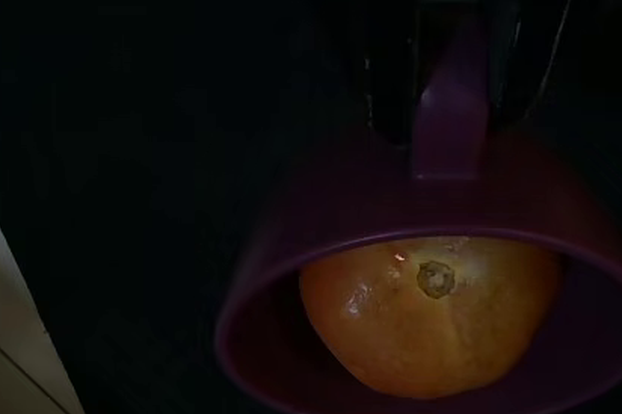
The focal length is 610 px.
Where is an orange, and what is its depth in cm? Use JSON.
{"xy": [429, 315], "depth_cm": 13.5}
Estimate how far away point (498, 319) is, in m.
0.138
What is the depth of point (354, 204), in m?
0.096
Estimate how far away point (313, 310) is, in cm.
14.2
